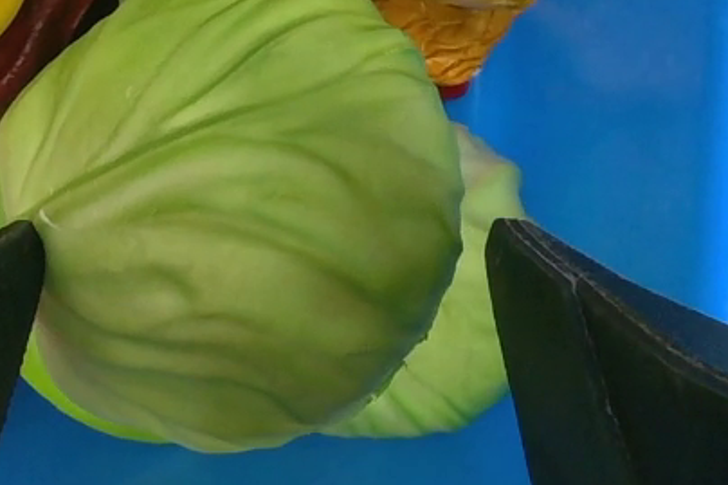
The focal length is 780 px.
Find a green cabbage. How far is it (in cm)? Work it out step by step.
Pixel: (229, 157)
Edges: (47, 253), (455, 146)
Size in pixels = sqrt((455 - 47)^2 + (253 - 146)^2) = 422 px
Physical size: about 7.6 cm
Distance = focal length * physical size / size in pixels = 780 * 7.6 / 422 = 14.0 cm
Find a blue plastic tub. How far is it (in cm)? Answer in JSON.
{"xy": [631, 94], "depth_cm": 19.1}
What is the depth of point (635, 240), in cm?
18.8
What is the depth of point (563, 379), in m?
0.11
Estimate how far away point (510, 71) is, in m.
0.26
